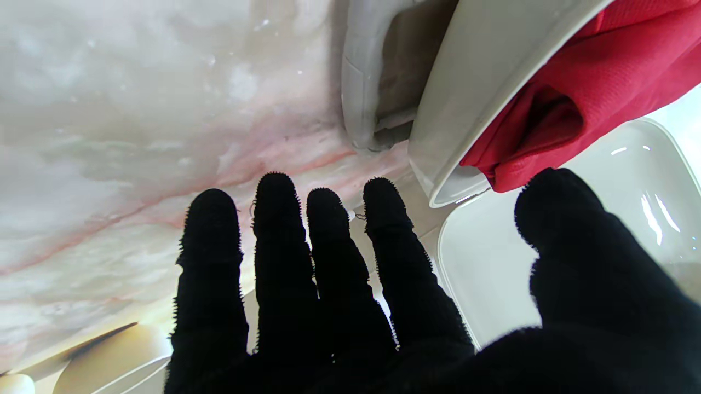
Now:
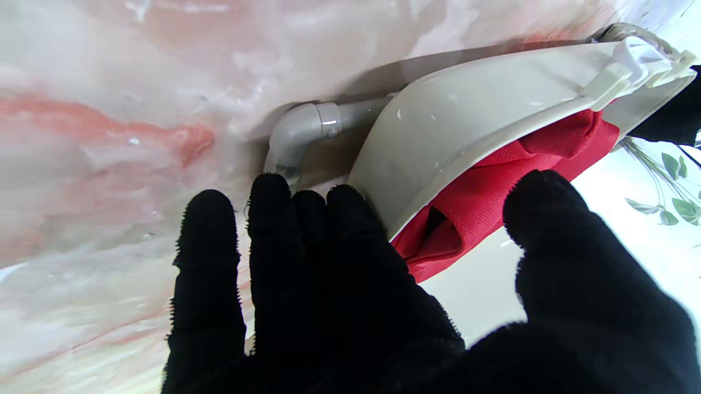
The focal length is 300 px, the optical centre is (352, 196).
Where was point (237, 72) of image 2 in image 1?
out of view
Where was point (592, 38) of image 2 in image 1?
out of view
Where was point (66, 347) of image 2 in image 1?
[114, 212]
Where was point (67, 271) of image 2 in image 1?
[38, 22]
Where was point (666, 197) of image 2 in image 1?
out of view
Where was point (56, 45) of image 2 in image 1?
out of view
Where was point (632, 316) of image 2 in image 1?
on the gripper
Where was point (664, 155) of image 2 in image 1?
out of view
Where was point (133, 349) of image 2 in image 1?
hidden
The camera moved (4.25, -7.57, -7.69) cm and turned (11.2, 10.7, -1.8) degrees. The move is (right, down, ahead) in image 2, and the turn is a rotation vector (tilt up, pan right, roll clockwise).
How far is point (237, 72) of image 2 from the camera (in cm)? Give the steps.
Same point in image 1: out of view, so can't triangulate
Estimated depth ≈ 11.1 cm
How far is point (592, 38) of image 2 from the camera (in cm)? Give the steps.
Same point in image 1: out of view, so can't triangulate
Estimated depth ≈ 23.9 cm
